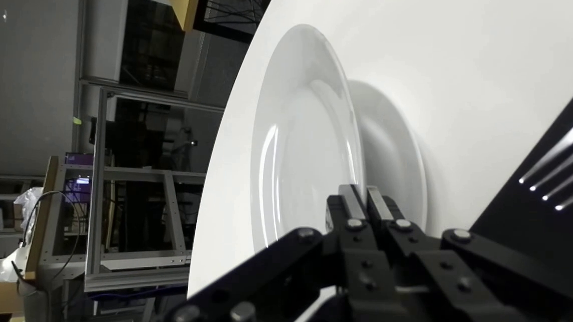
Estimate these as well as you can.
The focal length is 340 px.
Q1. The spot at pixel (128, 74) or the spot at pixel (46, 18): which one is farther away from the camera? Tell me briefly.
A1. The spot at pixel (128, 74) is more distant.

Q2. Give me the range from the camera to the spot at pixel (449, 142). Use cm. Tell me briefly.
A2. The depth is 20 cm.

Q3. Compared with the spot at pixel (50, 20), is the spot at pixel (5, 269) closer to the camera? Write 1 for yes and 0 for no.
A3. 1

Q4. Camera-to-spot at pixel (410, 254) range, in cm? Tell me briefly.
A4. Maybe 11 cm.

Q5. Looking at this photo, what's the depth of the spot at pixel (458, 54), in cm? Tell me briefly.
A5. Approximately 20 cm.

Q6. Can you measure the spot at pixel (50, 20) to the spot at pixel (410, 254), in cm? Tell me briefly.
A6. Straight line: 408 cm.

Q7. how far is the spot at pixel (5, 269) from the spot at pixel (128, 74) in real life
Use cm. Tell me briefly.
A7. Close to 255 cm.

